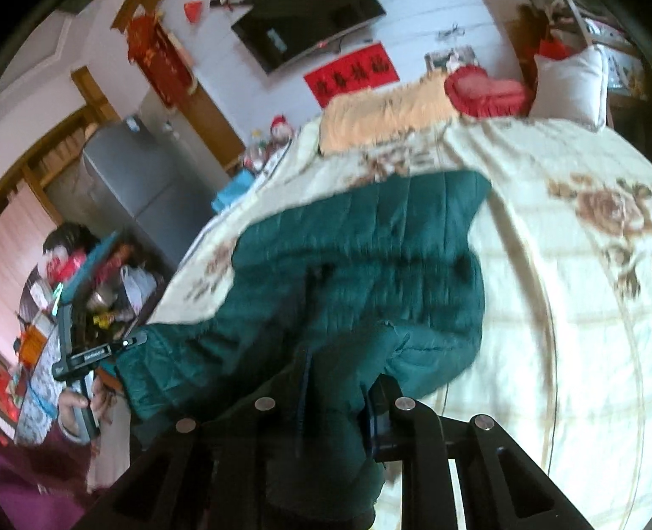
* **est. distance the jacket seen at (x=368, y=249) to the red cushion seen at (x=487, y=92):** 36.1 inches
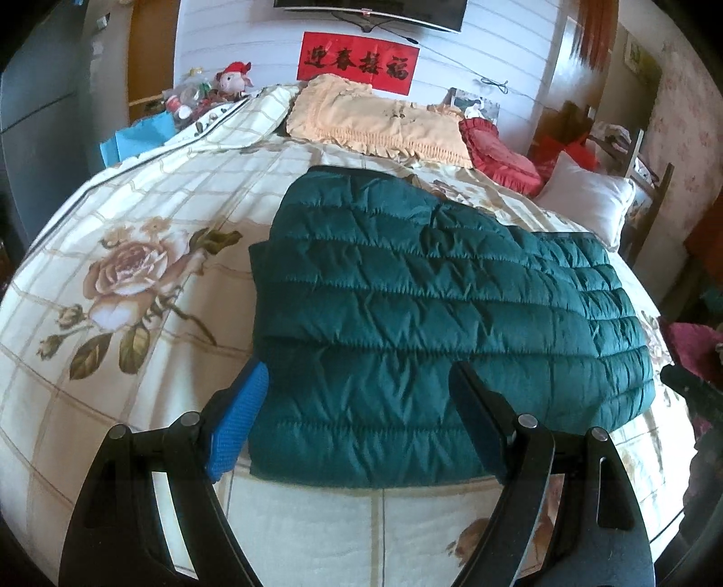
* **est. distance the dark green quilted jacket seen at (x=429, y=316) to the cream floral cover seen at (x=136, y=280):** 12.6 inches
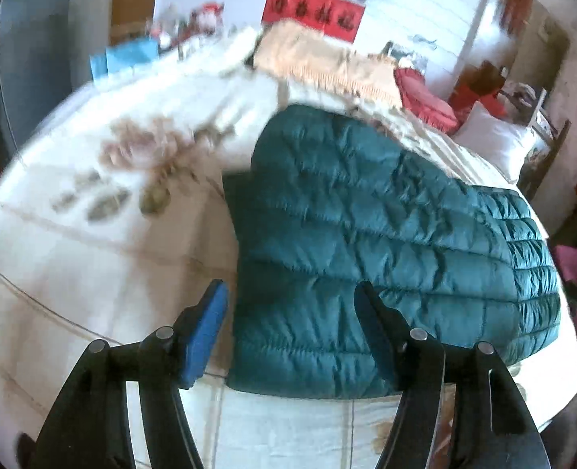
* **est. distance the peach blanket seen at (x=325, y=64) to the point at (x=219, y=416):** 43.3 inches
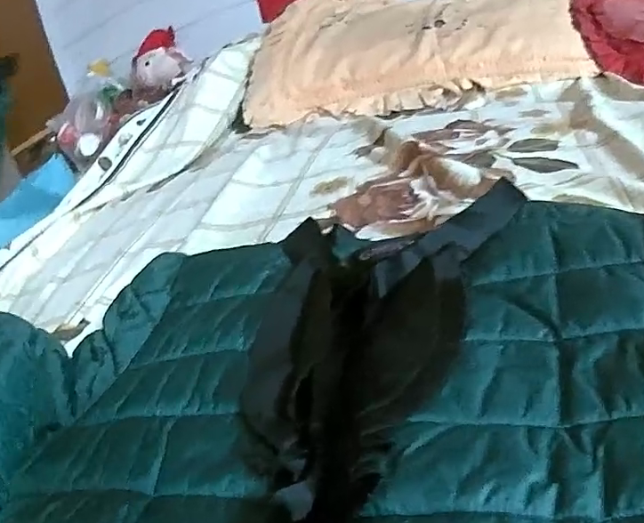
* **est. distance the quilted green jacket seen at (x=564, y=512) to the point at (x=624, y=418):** 2.1 inches
